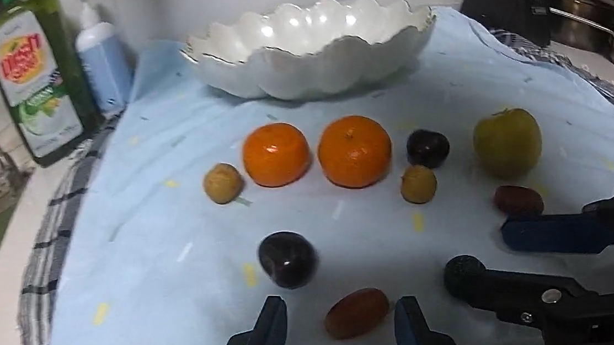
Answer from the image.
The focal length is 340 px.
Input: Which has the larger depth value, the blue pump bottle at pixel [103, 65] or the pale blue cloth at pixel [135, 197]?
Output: The blue pump bottle
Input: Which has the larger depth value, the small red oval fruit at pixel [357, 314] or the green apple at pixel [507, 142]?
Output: The green apple
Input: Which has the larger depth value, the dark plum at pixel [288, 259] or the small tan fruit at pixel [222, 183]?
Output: The small tan fruit
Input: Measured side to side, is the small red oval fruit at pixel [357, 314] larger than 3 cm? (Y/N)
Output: N
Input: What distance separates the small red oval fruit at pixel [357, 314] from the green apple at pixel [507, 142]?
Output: 5.4 in
